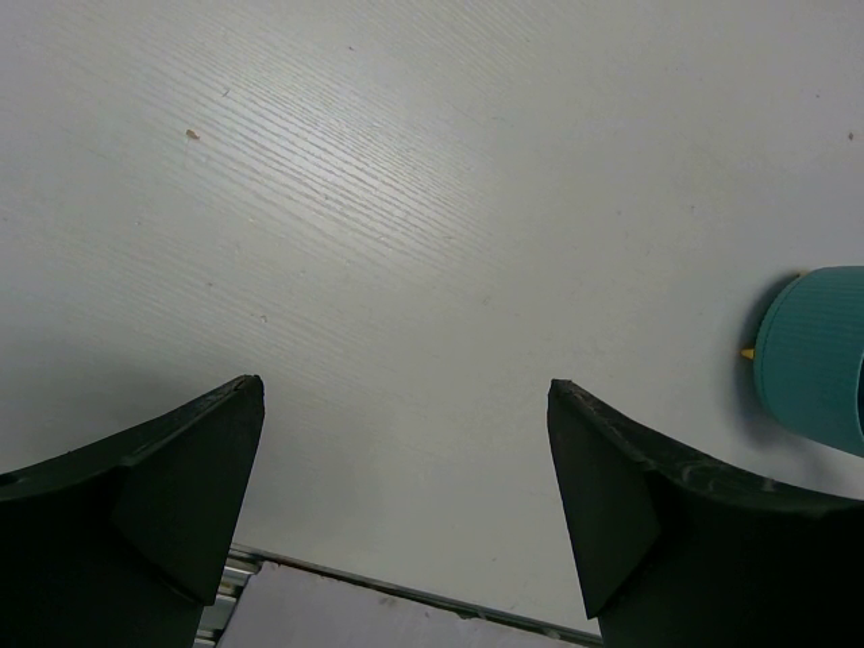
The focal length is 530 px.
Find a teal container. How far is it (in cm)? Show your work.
Pixel: (807, 357)
Edge pixels: (808, 274), (808, 436)
Apparent span = 436 - 274 = 162 px
True span ≈ 12.7 cm
Depth = focal length · true span / apparent span = 530 · 12.7 / 162 = 41.5 cm
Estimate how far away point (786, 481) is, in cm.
49.3
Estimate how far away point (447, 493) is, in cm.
36.6
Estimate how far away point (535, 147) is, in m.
0.351
